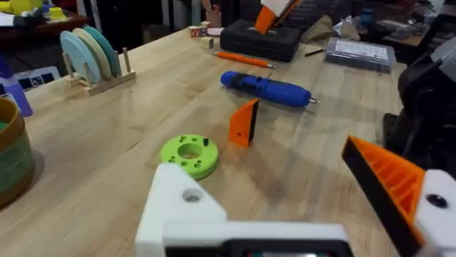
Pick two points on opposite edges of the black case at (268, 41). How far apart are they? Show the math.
Real span ≈ 23.7 cm
Edge pixels: (221, 33), (297, 46)
Span in the image = √((297 − 221)² + (46 − 33)²) = 77 px
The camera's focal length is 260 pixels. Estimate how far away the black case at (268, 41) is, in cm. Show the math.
Depth = focal length × real span / span in the image = 260 × 23.7 / 77 = 80.0 cm
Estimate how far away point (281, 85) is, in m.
0.557
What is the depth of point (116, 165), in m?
0.395
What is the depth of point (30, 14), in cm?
122.9
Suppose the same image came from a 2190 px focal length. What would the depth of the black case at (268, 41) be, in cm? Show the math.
Depth = focal length × real span / span in the image = 2190 × 23.7 / 77 = 674.1 cm
